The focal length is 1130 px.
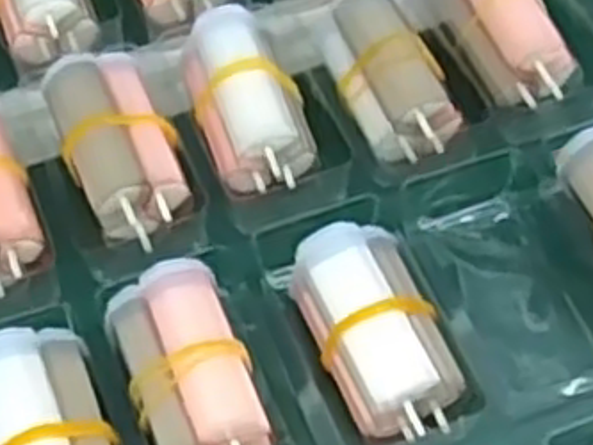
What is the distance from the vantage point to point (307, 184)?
0.402m

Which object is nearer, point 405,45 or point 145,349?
point 145,349

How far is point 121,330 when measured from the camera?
13.53 inches

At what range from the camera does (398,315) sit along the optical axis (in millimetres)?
335

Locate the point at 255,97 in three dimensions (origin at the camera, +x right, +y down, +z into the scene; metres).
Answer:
(-0.014, -0.043, 0.388)

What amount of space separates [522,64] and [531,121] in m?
0.025

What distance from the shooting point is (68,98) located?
0.393 meters

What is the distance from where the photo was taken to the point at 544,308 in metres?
0.377

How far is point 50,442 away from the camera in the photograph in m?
0.314

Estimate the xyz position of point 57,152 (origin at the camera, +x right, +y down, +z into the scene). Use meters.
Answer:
(-0.082, -0.024, 0.388)

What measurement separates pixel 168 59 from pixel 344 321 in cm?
13.2

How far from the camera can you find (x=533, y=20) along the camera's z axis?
0.410m

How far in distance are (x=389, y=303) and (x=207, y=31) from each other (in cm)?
13.3

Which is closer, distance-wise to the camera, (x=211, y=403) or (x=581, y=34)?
(x=211, y=403)

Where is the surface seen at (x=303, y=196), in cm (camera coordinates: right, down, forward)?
(0.3, -0.9, 40.3)

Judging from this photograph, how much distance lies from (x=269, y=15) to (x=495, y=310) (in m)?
0.142

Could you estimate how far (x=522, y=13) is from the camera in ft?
1.349

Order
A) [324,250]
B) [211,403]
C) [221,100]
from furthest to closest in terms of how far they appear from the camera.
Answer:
[221,100], [324,250], [211,403]

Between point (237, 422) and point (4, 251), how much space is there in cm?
10.2

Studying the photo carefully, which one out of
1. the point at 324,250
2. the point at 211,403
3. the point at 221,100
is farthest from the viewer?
the point at 221,100

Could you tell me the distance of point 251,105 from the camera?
38.8 centimetres

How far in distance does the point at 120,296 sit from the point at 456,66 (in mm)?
157
